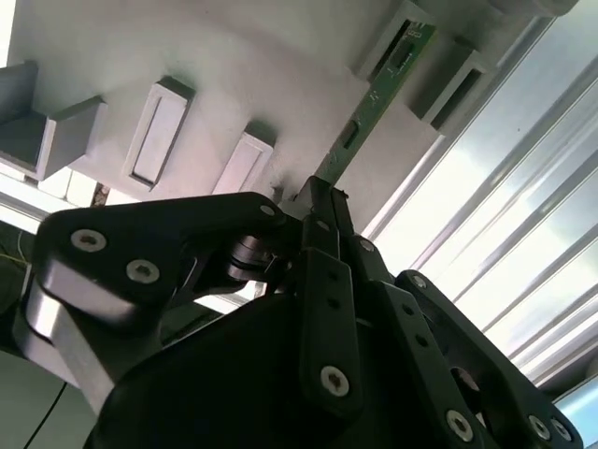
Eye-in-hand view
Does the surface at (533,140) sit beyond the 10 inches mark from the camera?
Nope
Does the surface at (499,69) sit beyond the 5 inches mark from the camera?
Yep
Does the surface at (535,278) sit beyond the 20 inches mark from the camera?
Nope
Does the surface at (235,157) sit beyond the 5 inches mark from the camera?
Yep
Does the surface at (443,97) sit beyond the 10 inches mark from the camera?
Nope
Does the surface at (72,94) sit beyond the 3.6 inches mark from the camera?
Yep
